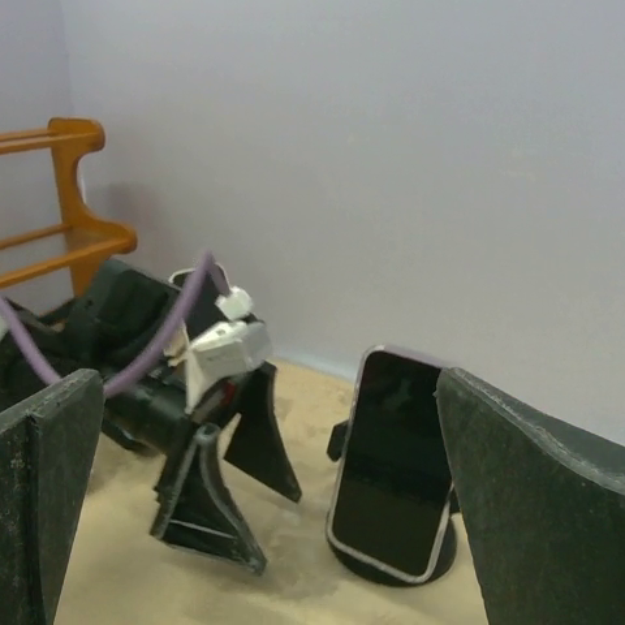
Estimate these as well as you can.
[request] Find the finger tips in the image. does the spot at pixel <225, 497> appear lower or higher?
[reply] Lower.
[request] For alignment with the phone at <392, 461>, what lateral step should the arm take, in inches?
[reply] 3.5 inches to the right.
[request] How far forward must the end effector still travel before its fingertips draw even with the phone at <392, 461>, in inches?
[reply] Approx. 3.9 inches.
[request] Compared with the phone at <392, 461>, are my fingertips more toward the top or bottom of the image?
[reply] Top.
